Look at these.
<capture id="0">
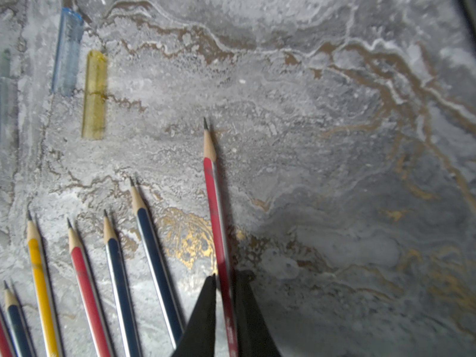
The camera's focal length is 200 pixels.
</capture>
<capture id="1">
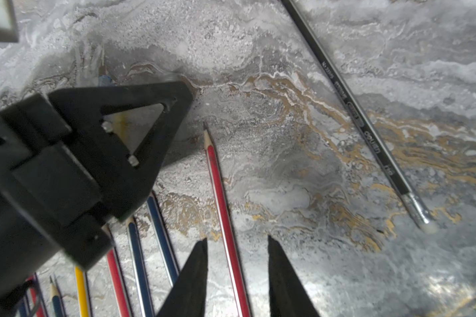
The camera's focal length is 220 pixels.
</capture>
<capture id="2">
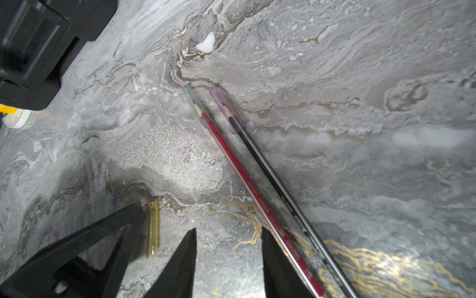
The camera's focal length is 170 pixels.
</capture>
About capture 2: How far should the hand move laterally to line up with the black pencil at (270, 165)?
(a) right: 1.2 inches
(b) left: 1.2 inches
(a) right: 1.2 inches
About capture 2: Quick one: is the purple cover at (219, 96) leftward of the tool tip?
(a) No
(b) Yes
(b) Yes
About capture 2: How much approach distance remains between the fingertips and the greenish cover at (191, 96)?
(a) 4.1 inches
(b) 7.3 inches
(a) 4.1 inches
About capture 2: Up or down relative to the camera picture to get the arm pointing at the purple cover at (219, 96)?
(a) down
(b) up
(b) up
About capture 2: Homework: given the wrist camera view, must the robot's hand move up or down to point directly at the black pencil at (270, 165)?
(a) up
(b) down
(a) up
